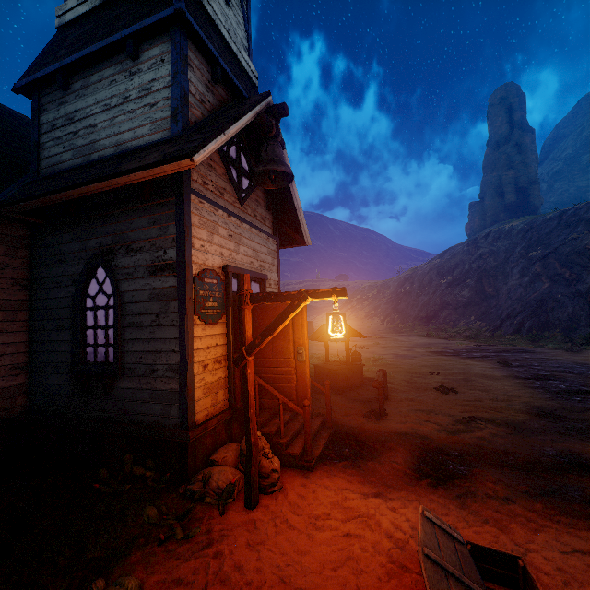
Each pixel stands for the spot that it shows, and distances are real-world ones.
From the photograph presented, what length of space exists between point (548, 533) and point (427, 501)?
1329 mm

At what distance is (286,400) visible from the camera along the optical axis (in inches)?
213

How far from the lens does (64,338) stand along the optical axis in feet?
18.9

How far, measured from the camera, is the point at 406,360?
618 inches

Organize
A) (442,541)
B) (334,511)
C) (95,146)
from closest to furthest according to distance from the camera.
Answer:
(442,541) < (334,511) < (95,146)

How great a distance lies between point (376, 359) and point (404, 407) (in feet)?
27.8

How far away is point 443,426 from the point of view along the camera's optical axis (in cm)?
688

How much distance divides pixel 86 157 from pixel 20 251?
2390mm

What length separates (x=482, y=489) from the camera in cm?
442

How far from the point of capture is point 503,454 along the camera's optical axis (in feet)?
17.9

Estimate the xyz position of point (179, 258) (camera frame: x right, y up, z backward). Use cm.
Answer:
(-192, 60, -490)

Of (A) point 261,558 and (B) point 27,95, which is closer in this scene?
(A) point 261,558

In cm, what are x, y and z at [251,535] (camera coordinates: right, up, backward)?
(-55, -303, -372)

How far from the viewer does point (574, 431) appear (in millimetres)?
6266

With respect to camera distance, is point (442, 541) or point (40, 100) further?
point (40, 100)

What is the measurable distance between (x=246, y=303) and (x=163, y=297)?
1.62 meters

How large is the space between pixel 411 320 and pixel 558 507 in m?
36.8

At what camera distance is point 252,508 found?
4.20 metres

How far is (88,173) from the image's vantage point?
4992 mm

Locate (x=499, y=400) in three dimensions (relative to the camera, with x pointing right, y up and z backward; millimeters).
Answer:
(5900, -3050, -8523)

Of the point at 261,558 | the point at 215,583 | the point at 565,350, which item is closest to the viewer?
the point at 215,583

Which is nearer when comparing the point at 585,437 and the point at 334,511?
the point at 334,511

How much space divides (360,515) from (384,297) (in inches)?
1870
